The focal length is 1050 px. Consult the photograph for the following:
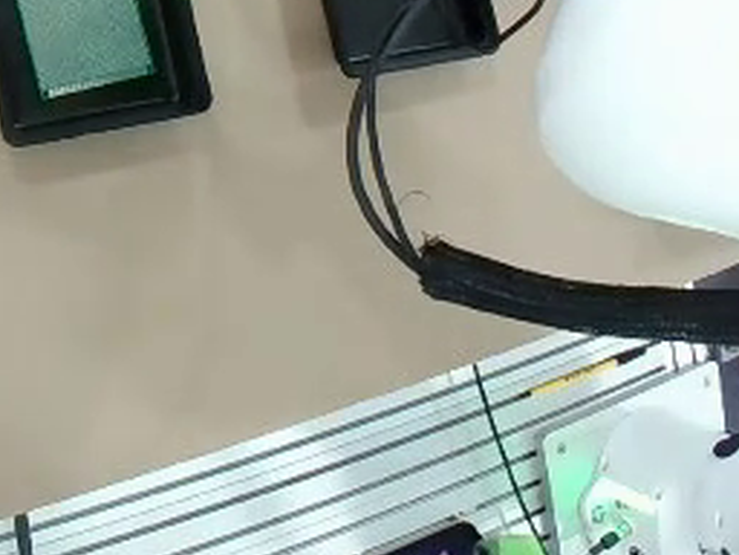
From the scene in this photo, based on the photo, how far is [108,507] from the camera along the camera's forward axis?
31.60 inches

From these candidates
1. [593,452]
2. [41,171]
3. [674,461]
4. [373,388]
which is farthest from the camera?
[593,452]

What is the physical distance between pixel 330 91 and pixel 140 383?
0.24 metres

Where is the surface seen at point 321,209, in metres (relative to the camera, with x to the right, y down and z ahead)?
(-0.033, -0.048, 0.732)

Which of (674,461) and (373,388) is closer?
(373,388)

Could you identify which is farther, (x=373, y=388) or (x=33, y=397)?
(x=373, y=388)

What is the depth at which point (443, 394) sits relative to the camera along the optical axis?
3.105ft

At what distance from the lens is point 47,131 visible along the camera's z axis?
607mm

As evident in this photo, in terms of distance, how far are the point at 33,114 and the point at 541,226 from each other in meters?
0.41

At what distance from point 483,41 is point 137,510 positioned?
458 mm

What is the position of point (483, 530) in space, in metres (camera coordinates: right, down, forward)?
(0.113, 0.241, 0.977)

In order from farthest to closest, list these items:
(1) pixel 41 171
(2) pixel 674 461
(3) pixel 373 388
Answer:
1. (2) pixel 674 461
2. (3) pixel 373 388
3. (1) pixel 41 171

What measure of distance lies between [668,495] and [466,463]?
0.648ft

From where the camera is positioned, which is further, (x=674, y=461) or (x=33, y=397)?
(x=674, y=461)

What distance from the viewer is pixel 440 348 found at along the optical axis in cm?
78.4

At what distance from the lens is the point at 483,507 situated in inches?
38.41

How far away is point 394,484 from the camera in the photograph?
928 millimetres

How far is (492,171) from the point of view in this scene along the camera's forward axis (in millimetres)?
802

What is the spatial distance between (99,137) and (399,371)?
0.912 ft

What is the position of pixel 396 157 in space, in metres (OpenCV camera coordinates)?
(0.021, -0.087, 0.760)

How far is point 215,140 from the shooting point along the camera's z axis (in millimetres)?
692

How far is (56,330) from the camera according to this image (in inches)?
25.34

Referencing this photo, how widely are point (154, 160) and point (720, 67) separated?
16.54 inches
